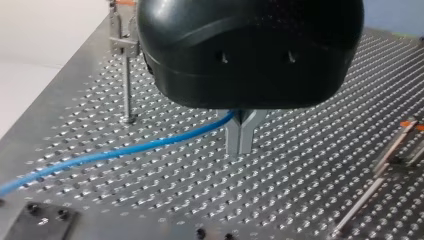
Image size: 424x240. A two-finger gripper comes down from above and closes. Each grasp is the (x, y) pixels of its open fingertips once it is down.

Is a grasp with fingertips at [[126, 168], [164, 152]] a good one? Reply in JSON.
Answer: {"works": false, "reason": "finger_hits_object"}

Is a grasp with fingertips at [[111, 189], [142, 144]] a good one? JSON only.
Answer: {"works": true}

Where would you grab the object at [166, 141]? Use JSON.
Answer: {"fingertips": [[133, 154], [137, 169]]}

